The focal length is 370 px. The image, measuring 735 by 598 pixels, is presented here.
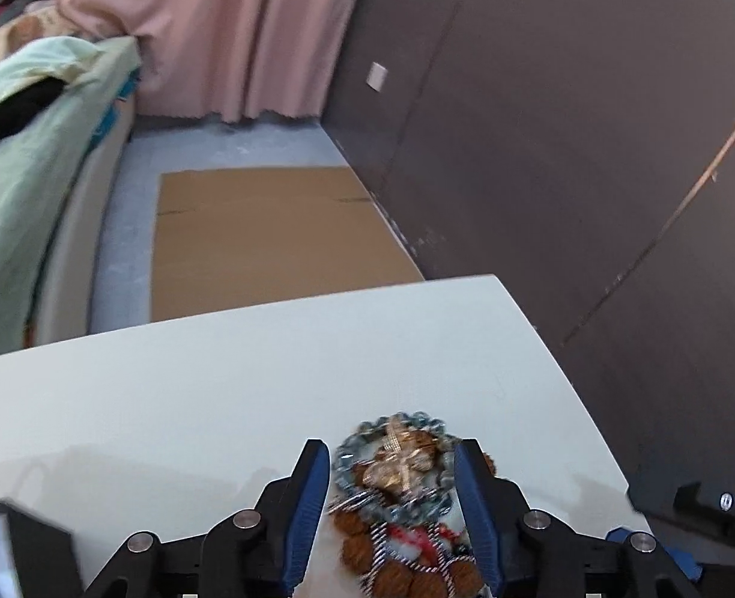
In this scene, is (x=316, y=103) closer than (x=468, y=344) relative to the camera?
No

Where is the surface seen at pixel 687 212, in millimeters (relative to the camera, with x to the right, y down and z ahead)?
(459, -150, 381)

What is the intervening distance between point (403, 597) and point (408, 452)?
2.62 inches

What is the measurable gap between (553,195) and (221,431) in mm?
659

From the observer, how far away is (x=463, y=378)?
22.3cm

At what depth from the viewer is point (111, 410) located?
0.151 metres

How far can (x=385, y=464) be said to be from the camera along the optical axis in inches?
5.84

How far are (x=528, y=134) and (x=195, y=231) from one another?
32.33 inches

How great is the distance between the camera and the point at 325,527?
0.145 metres

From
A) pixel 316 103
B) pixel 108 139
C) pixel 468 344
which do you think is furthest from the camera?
pixel 316 103

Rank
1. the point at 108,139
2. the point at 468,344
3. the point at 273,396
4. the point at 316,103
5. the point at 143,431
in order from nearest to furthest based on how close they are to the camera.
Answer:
the point at 143,431
the point at 273,396
the point at 468,344
the point at 108,139
the point at 316,103

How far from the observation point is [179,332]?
194mm

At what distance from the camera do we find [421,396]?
0.207 metres

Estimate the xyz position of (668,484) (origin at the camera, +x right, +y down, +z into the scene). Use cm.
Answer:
(11.1, 6.4, 8.9)

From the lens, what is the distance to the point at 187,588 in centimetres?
4.9

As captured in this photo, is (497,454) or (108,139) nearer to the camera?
(497,454)

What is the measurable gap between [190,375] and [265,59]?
1.416 metres

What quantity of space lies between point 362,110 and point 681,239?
1.095 meters

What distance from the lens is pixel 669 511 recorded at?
0.266 feet

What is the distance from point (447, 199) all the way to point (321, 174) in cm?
54.3

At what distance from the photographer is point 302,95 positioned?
137.3 centimetres

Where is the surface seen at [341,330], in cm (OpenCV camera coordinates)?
(-1.6, 1.9, 22.5)

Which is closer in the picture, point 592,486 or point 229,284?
point 592,486
